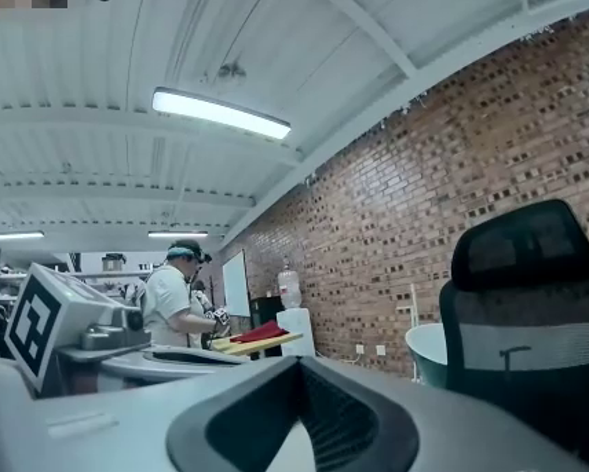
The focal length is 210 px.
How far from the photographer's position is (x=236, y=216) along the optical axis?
182.41 inches

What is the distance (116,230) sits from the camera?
3714 mm

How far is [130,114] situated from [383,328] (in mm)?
3081

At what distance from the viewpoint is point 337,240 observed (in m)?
2.144

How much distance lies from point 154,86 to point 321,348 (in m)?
3.199

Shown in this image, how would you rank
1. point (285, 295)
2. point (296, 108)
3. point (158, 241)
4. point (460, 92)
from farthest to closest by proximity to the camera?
1. point (158, 241)
2. point (285, 295)
3. point (296, 108)
4. point (460, 92)

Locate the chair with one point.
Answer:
(544, 321)

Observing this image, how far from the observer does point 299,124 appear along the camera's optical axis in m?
2.279

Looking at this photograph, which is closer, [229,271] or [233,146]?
[233,146]

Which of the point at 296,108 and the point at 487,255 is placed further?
the point at 296,108

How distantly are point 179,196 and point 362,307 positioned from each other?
3.029 m

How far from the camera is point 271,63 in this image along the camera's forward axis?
4.955ft

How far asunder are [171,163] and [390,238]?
2808mm

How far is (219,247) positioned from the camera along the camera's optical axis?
5.279 m

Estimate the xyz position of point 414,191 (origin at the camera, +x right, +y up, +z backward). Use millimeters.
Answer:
(954, 364, -1504)

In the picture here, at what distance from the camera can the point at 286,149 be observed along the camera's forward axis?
2649mm

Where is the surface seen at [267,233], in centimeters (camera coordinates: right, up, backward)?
(-43.7, 4.8, -336.3)

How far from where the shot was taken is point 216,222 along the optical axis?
477.3cm
